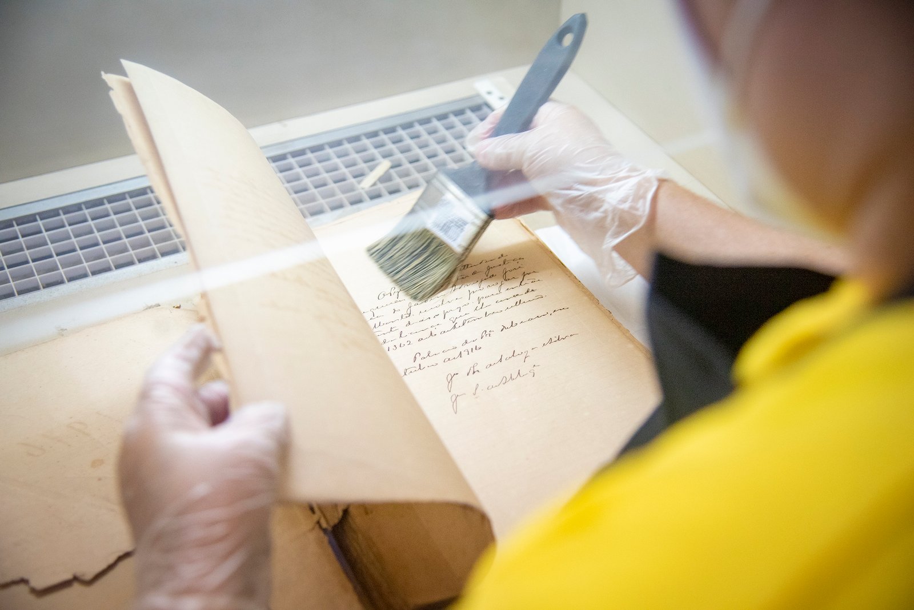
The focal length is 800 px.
Query: If I drew a straight line from the transparent plastic glove seen at <572, 180> to the spot at pixel <123, 207>, how long would it be? Reply in plain English.
Result: A straight line from the transparent plastic glove seen at <572, 180> to the spot at pixel <123, 207> would be 0.318 meters long.
Query: What distance separates the transparent plastic glove seen at <572, 180> from the camera? Reply in plain English.
Result: Relative to the camera, the transparent plastic glove seen at <572, 180> sits at a depth of 0.575 meters.
Query: Not the pixel distance, the real one: how far is the paintbrush seen at <469, 185> from the spot at pixel <87, 289>? Reply in plain English.
Result: The Euclidean distance from the paintbrush seen at <469, 185> to the spot at pixel <87, 289> measures 0.259 meters.
Query: Depth to the paintbrush seen at <469, 185>, please. Reply in plain English.
Result: The camera is separated from the paintbrush seen at <469, 185> by 0.542 meters.
